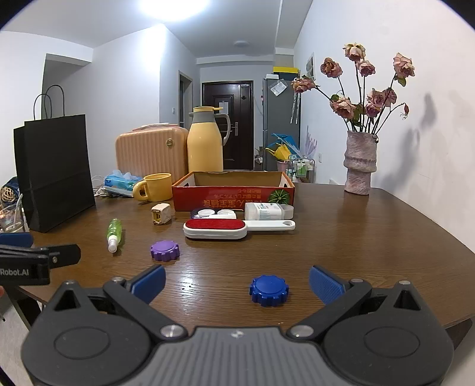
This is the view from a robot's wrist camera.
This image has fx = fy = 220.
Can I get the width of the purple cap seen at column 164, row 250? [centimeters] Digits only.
5.3
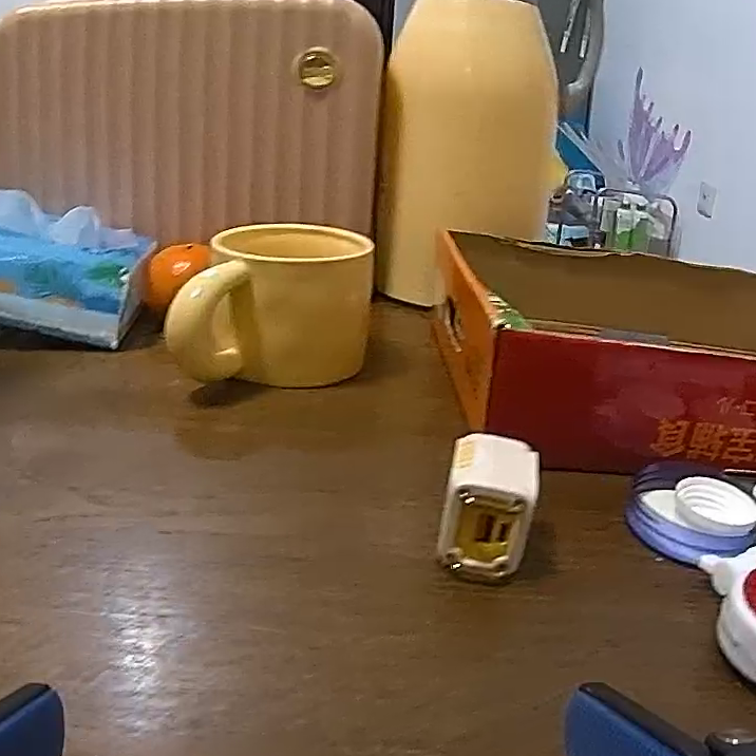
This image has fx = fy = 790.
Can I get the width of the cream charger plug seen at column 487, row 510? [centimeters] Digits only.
3.5
